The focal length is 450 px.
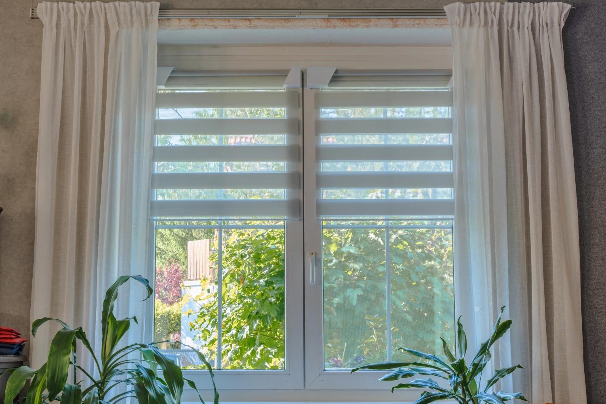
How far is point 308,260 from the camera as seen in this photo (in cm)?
208

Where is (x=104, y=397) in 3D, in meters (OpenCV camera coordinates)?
(-0.79, 0.78, 1.79)

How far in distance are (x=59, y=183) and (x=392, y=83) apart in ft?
5.15

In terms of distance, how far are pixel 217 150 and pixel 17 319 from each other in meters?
1.13

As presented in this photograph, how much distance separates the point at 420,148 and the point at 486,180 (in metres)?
0.34

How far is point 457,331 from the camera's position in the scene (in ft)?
5.40

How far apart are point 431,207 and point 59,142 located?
1673mm

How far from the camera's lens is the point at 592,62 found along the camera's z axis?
1.89 m

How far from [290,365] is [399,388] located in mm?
613

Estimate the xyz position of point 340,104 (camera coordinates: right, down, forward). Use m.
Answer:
(0.18, -0.46, 2.13)

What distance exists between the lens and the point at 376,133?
6.91 feet

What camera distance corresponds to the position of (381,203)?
2.07 metres

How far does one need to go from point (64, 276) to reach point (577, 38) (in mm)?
2425

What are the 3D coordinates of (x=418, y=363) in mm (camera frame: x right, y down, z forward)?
(427, 600, 1660)

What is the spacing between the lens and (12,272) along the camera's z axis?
77.3 inches

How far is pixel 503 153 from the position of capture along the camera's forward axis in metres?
1.89

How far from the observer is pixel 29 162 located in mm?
2014

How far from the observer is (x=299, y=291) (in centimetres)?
208
